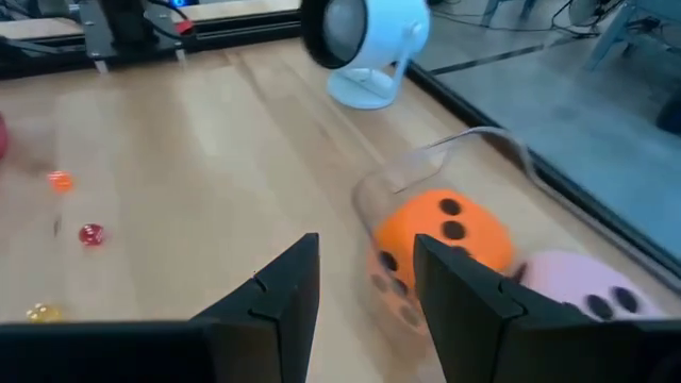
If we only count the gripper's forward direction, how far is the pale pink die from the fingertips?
9.6 centimeters
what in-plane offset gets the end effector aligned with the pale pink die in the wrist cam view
right: 13.9 centimeters, down: 7.7 centimeters
